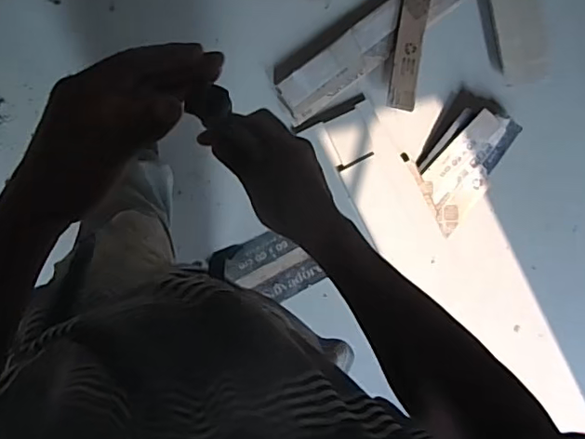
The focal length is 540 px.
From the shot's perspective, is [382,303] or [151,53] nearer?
[151,53]

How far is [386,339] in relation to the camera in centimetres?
48.6

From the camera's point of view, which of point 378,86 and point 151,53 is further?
point 378,86

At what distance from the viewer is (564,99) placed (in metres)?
1.549

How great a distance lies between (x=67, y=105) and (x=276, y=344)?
0.711 ft

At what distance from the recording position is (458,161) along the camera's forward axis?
1411mm

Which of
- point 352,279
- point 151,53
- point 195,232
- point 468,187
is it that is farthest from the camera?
point 468,187

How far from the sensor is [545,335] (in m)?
1.533

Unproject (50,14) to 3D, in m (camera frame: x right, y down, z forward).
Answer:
(-0.578, -0.492, 1.239)

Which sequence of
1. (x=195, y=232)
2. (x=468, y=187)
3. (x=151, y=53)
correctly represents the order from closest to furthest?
(x=151, y=53) < (x=195, y=232) < (x=468, y=187)

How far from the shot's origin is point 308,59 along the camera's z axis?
134.8 cm

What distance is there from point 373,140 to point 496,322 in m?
0.591

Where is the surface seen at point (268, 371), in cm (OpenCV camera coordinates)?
(-1.6, 9.7, 36.3)

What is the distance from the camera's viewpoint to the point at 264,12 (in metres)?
1.321

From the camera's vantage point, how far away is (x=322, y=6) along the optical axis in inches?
52.88

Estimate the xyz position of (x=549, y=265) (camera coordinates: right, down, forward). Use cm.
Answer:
(75.6, 12.8, 162.8)

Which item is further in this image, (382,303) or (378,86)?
(378,86)

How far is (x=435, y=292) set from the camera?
4.690 feet

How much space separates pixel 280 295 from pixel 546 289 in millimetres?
837

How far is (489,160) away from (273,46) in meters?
0.641

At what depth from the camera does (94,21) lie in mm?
1274

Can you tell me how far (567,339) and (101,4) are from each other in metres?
1.591

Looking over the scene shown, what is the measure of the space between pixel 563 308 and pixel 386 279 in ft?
4.487
